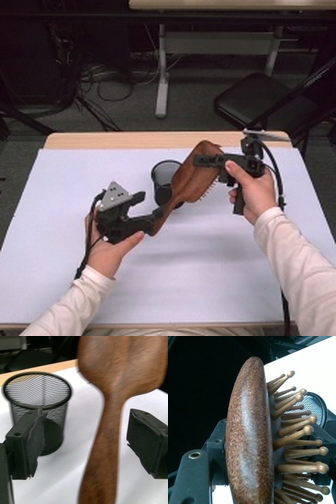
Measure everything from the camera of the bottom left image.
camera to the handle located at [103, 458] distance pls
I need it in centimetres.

11.7

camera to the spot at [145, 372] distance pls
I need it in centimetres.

13.2

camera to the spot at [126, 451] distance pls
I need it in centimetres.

27.5

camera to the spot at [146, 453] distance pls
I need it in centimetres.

8.7

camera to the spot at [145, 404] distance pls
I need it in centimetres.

40.3

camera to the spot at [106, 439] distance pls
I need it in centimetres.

12.1

